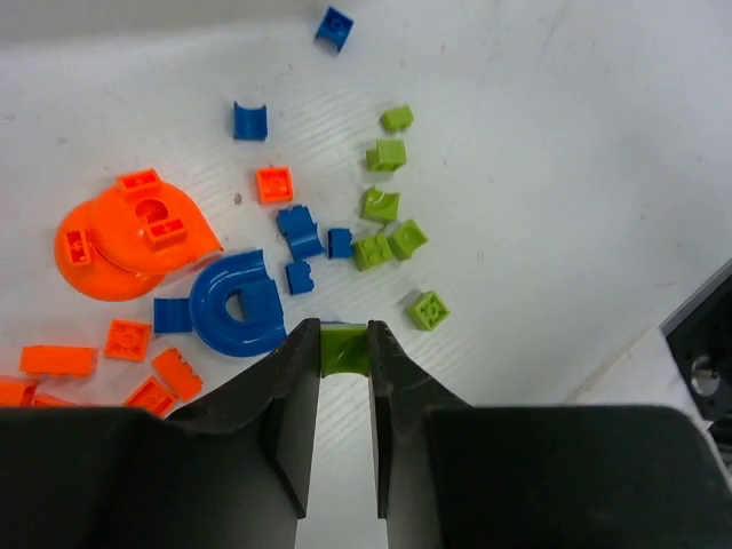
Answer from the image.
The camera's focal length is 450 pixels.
Question: If you pan a magnifier upward starting at the photo's bottom edge, which of the lime green brick at (428,311) or the tiny blue brick at (336,25) does it pass over first?
Answer: the lime green brick

Question: Does a band rising from the image's bottom edge touch the tiny blue brick at (336,25) before it touches the lime green brick at (428,311)?
Answer: no

